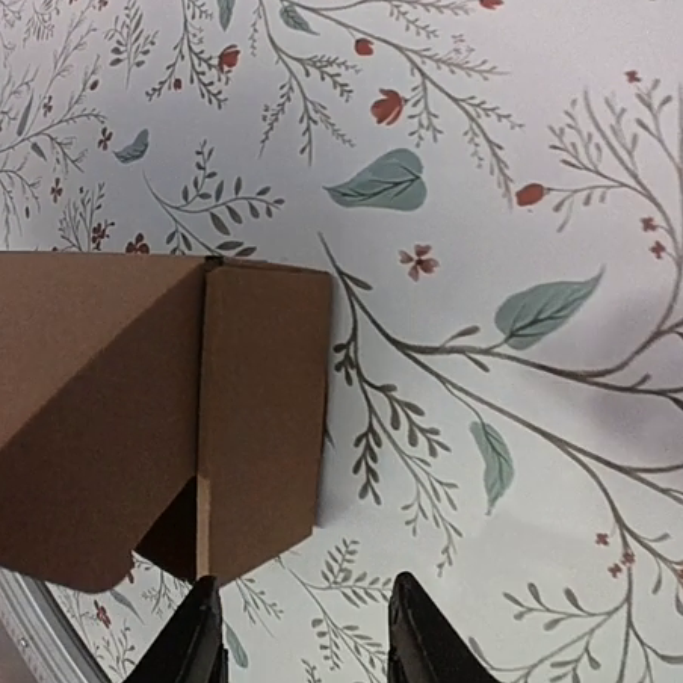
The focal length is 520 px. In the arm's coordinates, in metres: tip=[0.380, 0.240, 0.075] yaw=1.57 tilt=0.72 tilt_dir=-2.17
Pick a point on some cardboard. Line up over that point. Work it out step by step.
Cardboard: at (62, 410)
Spot straight below the gripper: (433, 495)
Gap right in the image ≈ -0.043 m
Gap up in the image ≈ 0.037 m
Image right, in the arm's axes = (cos(yaw), sin(yaw)) = (cos(1.57), sin(1.57)) = (0.001, 1.000)
Image up, in the arm's axes = (-sin(yaw), cos(yaw)) = (-1.000, 0.001)
Move = gap right × image right + gap up × image up = -0.043 × (0.001, 1.000) + 0.037 × (-1.000, 0.001) = (-0.037, -0.043) m
New position = tip + move = (0.380, 0.240) + (-0.037, -0.043) = (0.343, 0.197) m
Length of the move = √((-0.037)² + (-0.043)²) = 0.057 m
Lined up before the move (within 0.02 m)? 0.057 ≥ 0.02, so no
